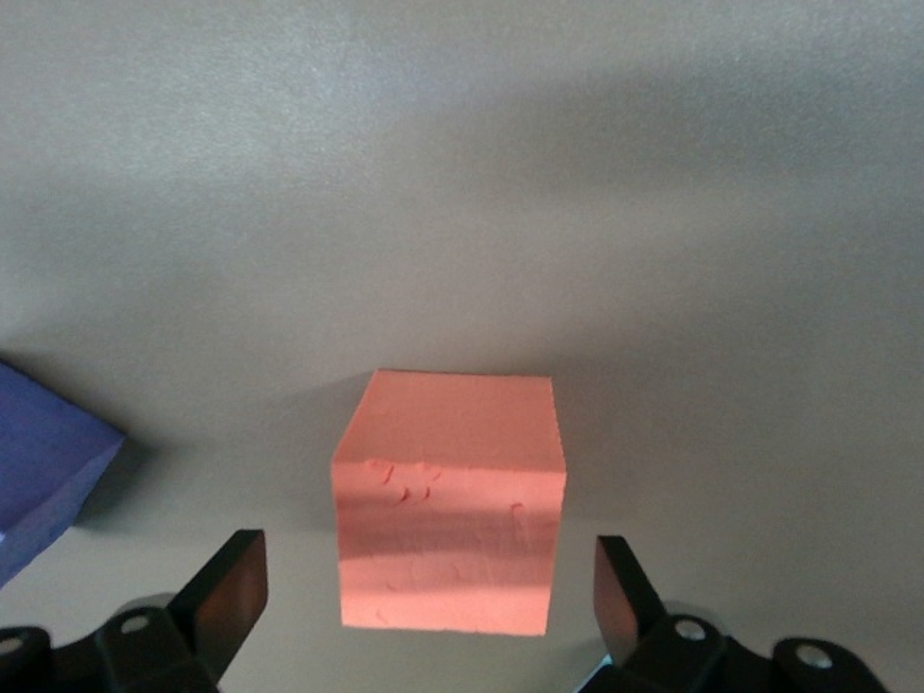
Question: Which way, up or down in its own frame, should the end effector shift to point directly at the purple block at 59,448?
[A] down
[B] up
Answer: [B] up

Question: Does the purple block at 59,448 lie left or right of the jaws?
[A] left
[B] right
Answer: [A] left

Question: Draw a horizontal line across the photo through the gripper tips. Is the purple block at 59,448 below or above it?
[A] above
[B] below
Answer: [A] above

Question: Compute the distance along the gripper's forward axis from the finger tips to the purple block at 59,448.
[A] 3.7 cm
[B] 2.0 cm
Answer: [A] 3.7 cm

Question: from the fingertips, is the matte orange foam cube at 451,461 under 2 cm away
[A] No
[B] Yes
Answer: [A] No

